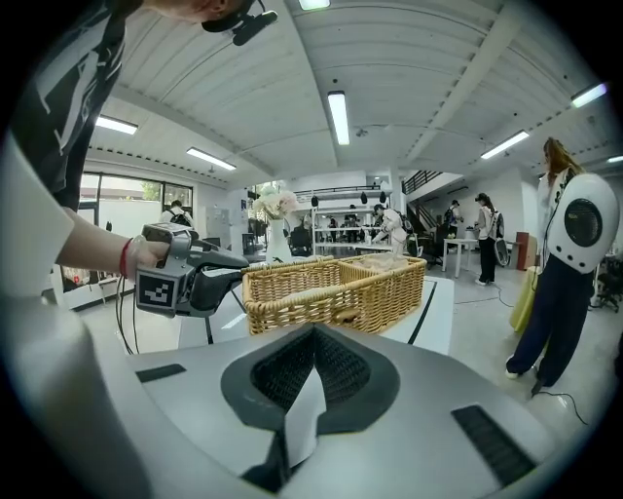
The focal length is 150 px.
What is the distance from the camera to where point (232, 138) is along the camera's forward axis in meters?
2.280

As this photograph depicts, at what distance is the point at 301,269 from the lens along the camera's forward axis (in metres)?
0.259

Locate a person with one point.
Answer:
[570,262]

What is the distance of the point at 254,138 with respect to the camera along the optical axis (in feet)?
7.969

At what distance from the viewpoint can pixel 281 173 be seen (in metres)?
3.983

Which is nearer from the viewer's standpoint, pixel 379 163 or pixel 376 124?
pixel 376 124

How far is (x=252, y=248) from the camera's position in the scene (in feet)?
16.308

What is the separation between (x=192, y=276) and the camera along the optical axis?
6.64 inches

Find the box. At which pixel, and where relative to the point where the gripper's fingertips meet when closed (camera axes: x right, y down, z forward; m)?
(336, 293), offset (0.030, -0.009, 0.040)

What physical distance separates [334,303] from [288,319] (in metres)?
0.050

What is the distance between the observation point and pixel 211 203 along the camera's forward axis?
3934mm

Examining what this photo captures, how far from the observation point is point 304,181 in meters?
5.119

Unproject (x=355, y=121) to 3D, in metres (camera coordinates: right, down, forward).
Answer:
(0.752, -2.321, 2.067)

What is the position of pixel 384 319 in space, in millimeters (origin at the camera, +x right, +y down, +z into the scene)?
(104, 102, 194)

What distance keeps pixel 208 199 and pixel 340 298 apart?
17.087 ft

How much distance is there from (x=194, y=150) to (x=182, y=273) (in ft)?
10.343

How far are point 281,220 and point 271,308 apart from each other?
1.537 ft

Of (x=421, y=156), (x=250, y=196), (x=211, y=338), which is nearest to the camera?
(x=211, y=338)
